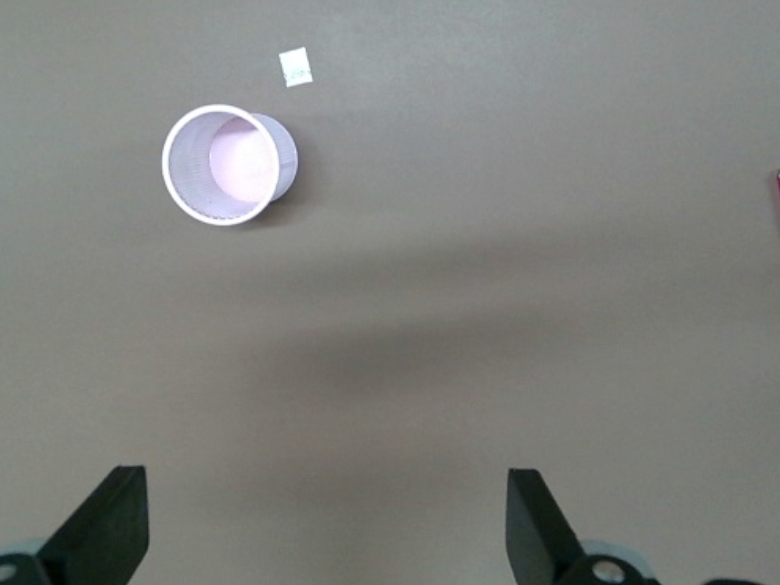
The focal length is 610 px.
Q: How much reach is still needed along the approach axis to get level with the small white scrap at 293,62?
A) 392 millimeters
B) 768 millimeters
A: A)
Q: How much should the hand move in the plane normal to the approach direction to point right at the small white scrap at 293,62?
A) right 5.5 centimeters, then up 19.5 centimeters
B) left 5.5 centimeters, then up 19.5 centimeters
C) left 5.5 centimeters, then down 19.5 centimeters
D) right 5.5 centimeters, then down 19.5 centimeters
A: B)
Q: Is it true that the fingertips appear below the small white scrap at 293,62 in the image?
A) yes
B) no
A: A)
